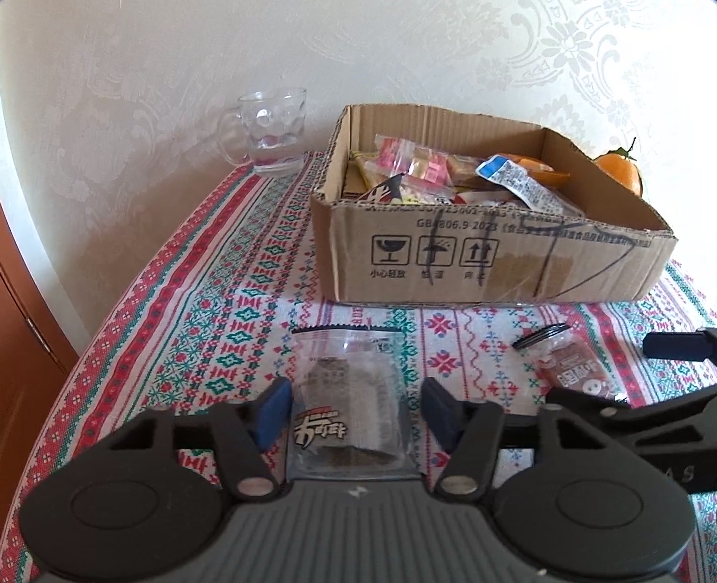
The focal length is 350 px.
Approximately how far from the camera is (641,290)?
19.5 cm

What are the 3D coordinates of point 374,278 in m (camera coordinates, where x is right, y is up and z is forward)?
(0.009, 0.007, 0.193)

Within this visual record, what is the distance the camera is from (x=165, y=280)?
0.233 m

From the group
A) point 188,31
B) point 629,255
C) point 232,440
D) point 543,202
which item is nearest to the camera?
point 232,440

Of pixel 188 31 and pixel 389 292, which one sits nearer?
pixel 389 292

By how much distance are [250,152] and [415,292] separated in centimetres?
28.3

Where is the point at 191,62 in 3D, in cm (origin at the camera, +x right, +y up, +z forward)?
(-22.1, 30.7, 34.8)

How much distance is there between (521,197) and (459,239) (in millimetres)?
128

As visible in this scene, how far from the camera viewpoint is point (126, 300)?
0.218 meters

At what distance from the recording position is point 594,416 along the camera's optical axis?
4.35 inches

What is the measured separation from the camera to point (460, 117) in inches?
13.79

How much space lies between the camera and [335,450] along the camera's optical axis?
11.6 centimetres

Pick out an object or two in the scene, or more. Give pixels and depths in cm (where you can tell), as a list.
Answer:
- orange [619,170]: 31.7 cm
- clear snack packet [350,409]

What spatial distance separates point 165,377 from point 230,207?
0.202 meters

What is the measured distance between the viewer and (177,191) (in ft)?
1.558

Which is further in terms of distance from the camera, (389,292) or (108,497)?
(389,292)

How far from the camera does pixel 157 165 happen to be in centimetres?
44.6

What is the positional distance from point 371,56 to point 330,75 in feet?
0.185
